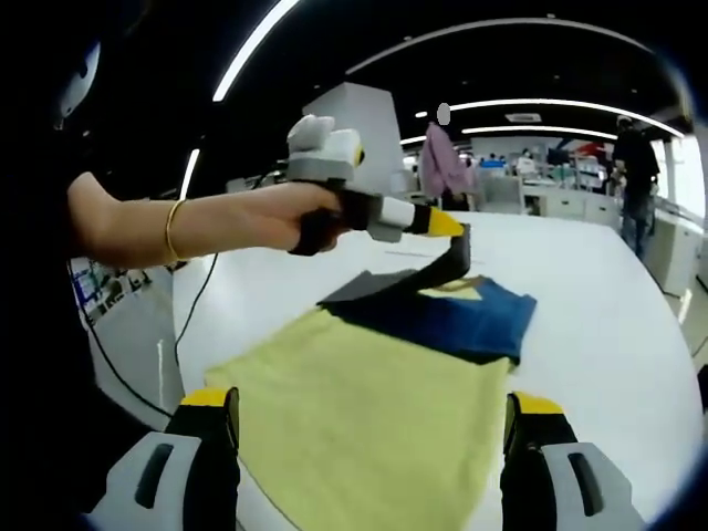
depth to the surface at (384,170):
3059 millimetres
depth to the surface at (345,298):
413 millimetres
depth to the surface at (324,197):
188 millimetres
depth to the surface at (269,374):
266 millimetres
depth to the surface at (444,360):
241 millimetres
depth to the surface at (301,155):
180 millimetres
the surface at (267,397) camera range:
230 millimetres
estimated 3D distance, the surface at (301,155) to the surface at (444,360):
252 millimetres
